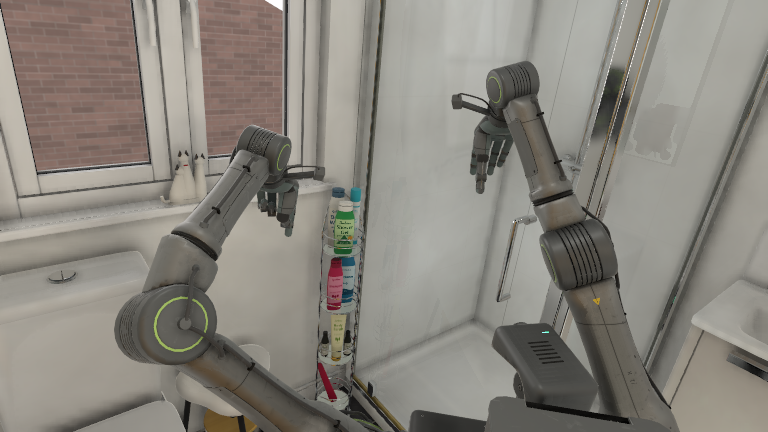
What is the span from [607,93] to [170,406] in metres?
1.280

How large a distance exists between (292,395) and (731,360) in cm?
112.8

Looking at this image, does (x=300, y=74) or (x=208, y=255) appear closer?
(x=208, y=255)

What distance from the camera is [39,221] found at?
107.7 cm

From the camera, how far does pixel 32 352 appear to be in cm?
99.8

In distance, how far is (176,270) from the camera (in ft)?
1.981

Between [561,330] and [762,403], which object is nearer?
[561,330]

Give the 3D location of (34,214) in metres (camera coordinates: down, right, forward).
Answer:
(-0.004, -0.858, 1.099)

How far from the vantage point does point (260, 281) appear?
1.514 metres

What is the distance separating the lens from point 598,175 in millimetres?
917

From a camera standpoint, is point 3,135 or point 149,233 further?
point 149,233

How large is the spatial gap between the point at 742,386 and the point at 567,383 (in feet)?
2.961

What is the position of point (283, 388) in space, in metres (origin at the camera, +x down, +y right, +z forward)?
(0.261, -0.152, 0.678)

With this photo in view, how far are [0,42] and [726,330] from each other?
1.850 metres

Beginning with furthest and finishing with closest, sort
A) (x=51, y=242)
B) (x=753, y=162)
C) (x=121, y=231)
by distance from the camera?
(x=753, y=162)
(x=121, y=231)
(x=51, y=242)

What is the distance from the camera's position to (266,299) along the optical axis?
155.7cm

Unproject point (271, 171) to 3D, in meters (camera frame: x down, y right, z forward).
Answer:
(-0.076, -0.192, 0.764)

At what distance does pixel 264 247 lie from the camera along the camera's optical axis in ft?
4.839

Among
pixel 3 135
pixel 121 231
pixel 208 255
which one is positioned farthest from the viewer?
pixel 121 231

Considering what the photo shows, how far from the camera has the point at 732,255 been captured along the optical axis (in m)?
1.466

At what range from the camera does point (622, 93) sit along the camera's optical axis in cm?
85.3

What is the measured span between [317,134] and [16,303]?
90.9 centimetres

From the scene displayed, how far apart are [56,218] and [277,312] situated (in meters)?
0.743
